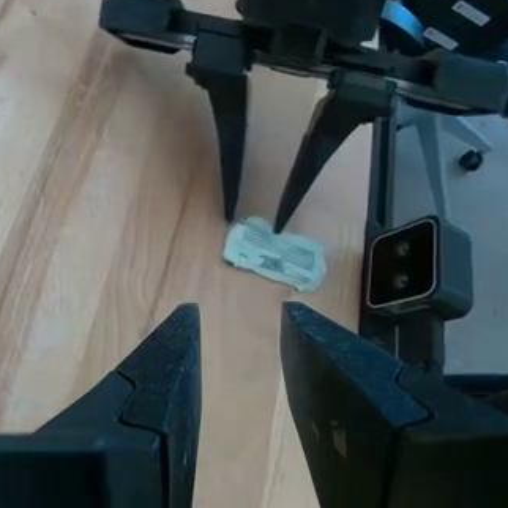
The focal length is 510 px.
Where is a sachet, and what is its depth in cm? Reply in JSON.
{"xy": [278, 256], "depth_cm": 26.5}
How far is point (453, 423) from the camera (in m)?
0.058
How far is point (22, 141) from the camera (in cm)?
23.6
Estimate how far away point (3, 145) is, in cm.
23.2
